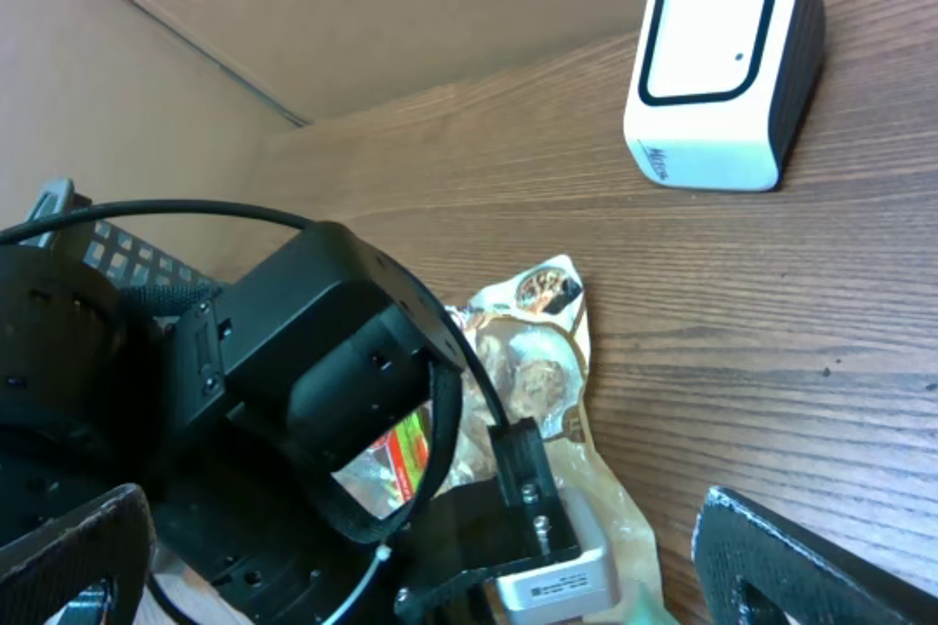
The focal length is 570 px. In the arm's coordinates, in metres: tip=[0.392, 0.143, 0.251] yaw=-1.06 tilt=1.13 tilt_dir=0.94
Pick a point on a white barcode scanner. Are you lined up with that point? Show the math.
White barcode scanner: pixel (728, 59)
Going straight down, the gripper lands at: (791, 597)
Gap right in the picture ≈ 0.062 m (measured in the arm's xy plane; from this camera angle, the point appears left of the landing spot)
Gap up in the picture ≈ 0.263 m
Picture right, in the arm's axes = (cos(yaw), sin(yaw)) = (cos(-1.06), sin(-1.06)) = (0.489, -0.872)
Picture up, in the arm's axes = (-sin(yaw), cos(yaw)) = (0.872, 0.489)
Move = gap right * picture right + gap up * picture up = 0.062 * (0.489, -0.872) + 0.263 * (0.872, 0.489) = (0.260, 0.075) m
Target = tip + move = (0.392, 0.143) + (0.260, 0.075) = (0.652, 0.218) m
Length of the move = sqrt(0.260^2 + 0.075^2) = 0.271 m
Lined up (within 0.02 m)? 0.271 >= 0.02, so no
